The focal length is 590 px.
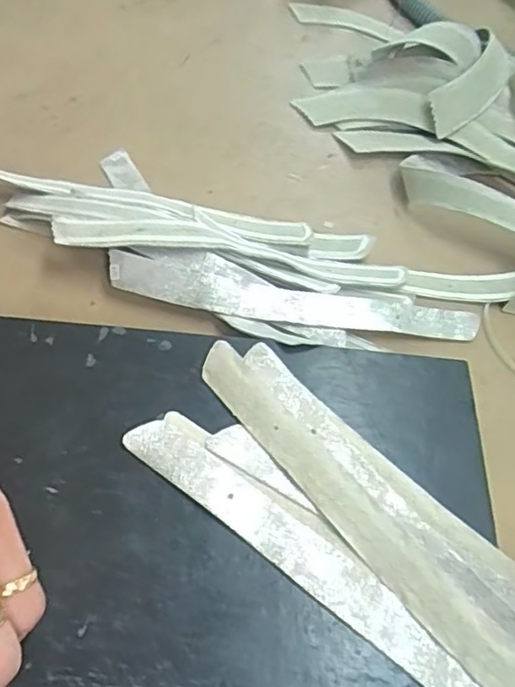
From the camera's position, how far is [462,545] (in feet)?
0.704

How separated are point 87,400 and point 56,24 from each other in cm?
33.8

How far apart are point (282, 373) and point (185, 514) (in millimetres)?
71

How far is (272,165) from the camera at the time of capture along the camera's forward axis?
37.4cm

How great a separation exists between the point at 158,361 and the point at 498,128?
0.280 m

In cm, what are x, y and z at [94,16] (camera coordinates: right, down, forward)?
(-12.5, -25.0, 45.2)

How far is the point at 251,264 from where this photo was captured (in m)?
0.304

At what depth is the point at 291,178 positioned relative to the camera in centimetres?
36.9

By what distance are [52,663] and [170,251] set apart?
0.186m

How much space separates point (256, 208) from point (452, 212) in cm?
11.3

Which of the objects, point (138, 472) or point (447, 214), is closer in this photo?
point (138, 472)

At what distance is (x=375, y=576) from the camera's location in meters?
0.212

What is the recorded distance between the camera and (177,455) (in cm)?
23.1

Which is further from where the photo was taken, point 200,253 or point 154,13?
point 154,13

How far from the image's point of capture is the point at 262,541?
0.714 feet

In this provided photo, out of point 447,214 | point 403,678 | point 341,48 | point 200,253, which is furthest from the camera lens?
point 341,48

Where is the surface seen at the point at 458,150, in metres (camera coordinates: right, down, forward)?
(0.129, -0.124, 0.388)

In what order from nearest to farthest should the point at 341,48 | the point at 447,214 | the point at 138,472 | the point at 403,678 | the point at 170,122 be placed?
the point at 403,678 → the point at 138,472 → the point at 447,214 → the point at 170,122 → the point at 341,48

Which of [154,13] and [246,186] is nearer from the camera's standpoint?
[246,186]

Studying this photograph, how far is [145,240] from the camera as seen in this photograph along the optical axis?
0.968 ft

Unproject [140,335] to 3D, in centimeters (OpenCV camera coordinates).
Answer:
(-5.3, -0.4, 26.6)

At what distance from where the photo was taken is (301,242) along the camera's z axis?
1.091 feet

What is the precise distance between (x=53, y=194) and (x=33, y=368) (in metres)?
0.122
